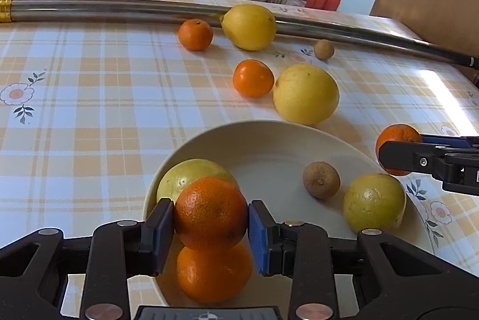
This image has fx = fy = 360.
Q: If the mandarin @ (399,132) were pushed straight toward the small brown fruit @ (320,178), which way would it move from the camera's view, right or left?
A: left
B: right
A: A
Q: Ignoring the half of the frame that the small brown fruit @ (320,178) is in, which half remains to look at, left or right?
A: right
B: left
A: B
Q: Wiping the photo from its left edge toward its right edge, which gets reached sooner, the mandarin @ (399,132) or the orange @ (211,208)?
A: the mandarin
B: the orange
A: B
